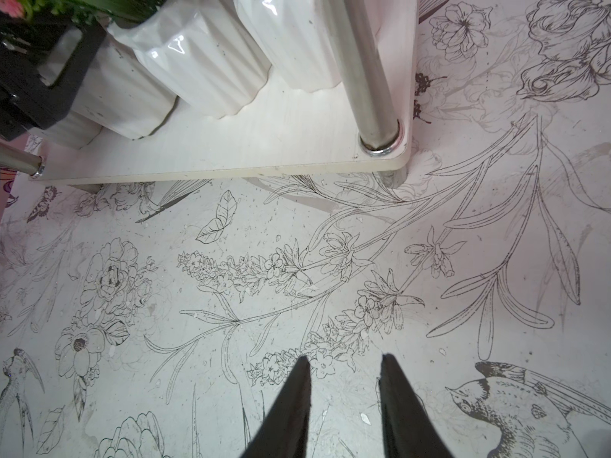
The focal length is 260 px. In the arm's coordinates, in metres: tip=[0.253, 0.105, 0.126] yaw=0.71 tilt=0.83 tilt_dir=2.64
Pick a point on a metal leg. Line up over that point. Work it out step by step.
Metal leg: pixel (392, 182)
Spot straight below the gripper: (399, 340)
Error right in the image: about 0.003 m
Error up in the image: about 0.121 m
Image right, in the arm's axes = (cos(yaw), sin(yaw)) = (cos(0.71), sin(0.71)) = (0.758, 0.652)
Image up, in the arm's axes = (-sin(yaw), cos(yaw)) = (-0.652, 0.758)
Move = error right * image right + error up * image up = 0.003 * (0.758, 0.652) + 0.121 * (-0.652, 0.758) = (-0.077, 0.094) m
Goal = tip + move = (0.253, 0.105) + (-0.077, 0.094) = (0.176, 0.199) m
Length of the move = sqrt((-0.077)^2 + 0.094^2) = 0.122 m
Already lined up (within 0.02 m)? 0.122 >= 0.02, so no
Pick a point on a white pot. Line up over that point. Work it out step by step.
White pot: pixel (194, 45)
Spot straight below the gripper: (399, 340)
Error right in the image: about -0.109 m
Error up in the image: about 0.182 m
Image right, in the arm's axes = (cos(yaw), sin(yaw)) = (cos(0.71), sin(0.71)) = (0.758, 0.652)
Image up, in the arm's axes = (-sin(yaw), cos(yaw)) = (-0.652, 0.758)
Move = error right * image right + error up * image up = -0.109 * (0.758, 0.652) + 0.182 * (-0.652, 0.758) = (-0.201, 0.067) m
Goal = tip + move = (0.253, 0.105) + (-0.201, 0.067) = (0.052, 0.172) m
Length of the move = sqrt((-0.201)^2 + 0.067^2) = 0.212 m
Already lined up (within 0.02 m)? 0.212 >= 0.02, so no
